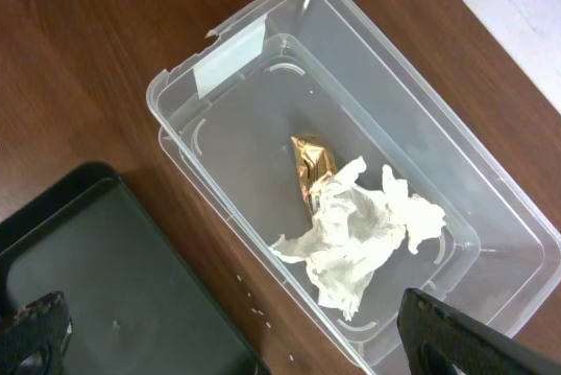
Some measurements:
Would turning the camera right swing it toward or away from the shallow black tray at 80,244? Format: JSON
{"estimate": "away from"}
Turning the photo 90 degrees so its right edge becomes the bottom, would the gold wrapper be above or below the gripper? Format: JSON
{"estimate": "below"}
